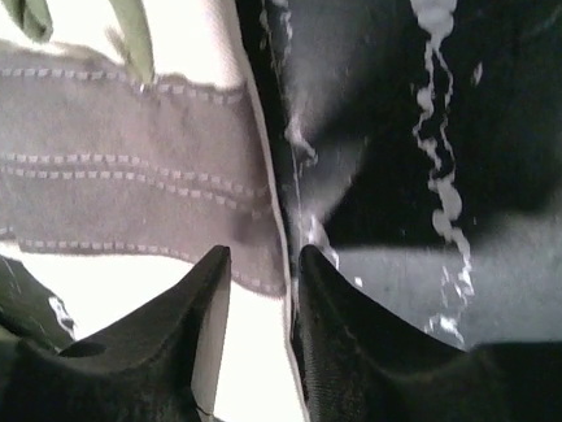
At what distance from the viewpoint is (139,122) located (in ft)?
0.461

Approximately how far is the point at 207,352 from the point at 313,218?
6.0cm

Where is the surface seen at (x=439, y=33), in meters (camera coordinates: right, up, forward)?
(0.032, 0.036, 0.101)

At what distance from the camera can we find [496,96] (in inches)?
4.10

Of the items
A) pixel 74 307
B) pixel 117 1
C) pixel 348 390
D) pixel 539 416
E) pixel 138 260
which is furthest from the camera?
pixel 74 307

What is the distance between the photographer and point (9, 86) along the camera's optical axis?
0.492 ft

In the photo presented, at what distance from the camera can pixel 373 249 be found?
0.475 feet

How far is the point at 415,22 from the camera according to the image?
10.2 cm

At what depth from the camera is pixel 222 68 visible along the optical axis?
0.363 ft

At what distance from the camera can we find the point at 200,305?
0.096 m

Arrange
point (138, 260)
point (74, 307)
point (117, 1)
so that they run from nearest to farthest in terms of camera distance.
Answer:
1. point (117, 1)
2. point (138, 260)
3. point (74, 307)

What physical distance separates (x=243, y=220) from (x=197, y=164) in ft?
0.071

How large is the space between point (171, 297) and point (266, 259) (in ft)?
0.197

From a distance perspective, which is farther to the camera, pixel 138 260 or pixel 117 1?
pixel 138 260

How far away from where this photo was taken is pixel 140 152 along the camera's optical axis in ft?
0.491

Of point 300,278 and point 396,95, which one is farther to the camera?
point 300,278

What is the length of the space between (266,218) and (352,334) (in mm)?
69

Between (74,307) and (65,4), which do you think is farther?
(74,307)

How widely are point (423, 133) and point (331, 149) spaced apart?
24mm

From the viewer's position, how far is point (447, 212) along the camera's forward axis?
0.127m

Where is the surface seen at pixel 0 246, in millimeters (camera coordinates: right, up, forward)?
(-109, -14, 196)

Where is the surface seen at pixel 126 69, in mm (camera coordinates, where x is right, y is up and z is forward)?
(-40, 36, 129)

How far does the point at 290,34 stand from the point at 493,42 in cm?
4.4
